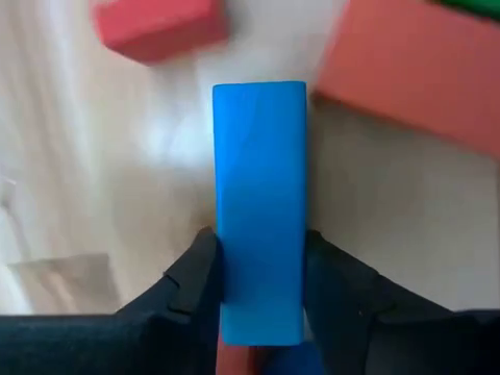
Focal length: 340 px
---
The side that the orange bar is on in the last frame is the right.
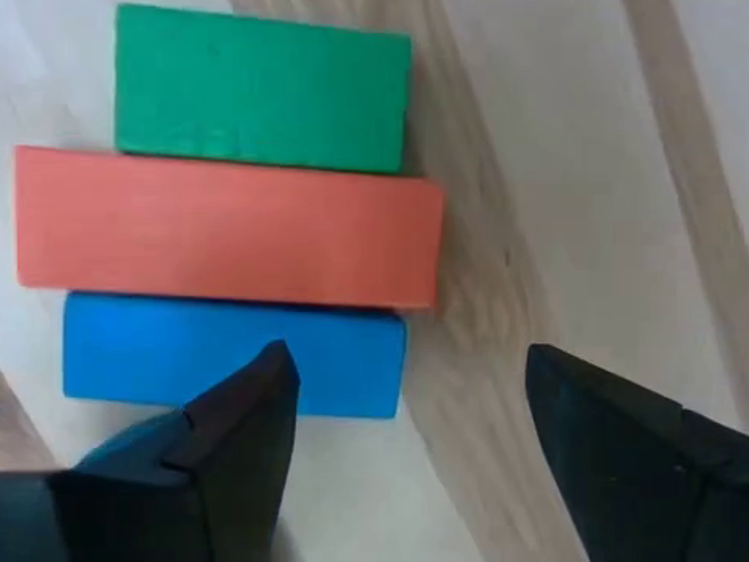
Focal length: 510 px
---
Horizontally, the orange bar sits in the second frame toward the left.
